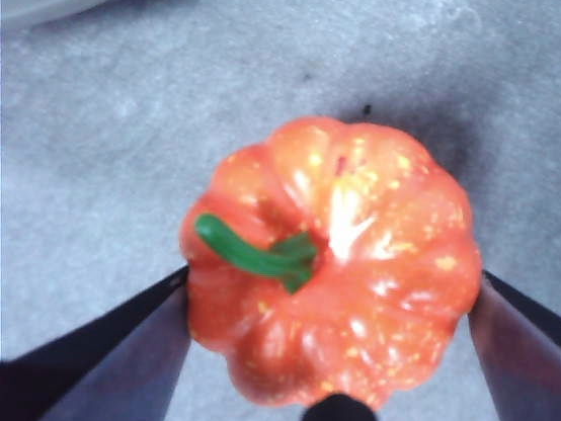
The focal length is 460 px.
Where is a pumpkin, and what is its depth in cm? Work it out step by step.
Pixel: (344, 262)
Edges: (186, 258), (481, 267)
Size in pixels = √((481 − 186)² + (267 − 258)²) = 295 px
Real size ≈ 6.8 cm
Depth = focal length × real size ÷ size in pixels = 460 × 6.8 ÷ 295 = 10.6 cm
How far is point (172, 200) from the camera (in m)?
0.167
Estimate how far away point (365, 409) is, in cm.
6.1
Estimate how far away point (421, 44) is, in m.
0.161
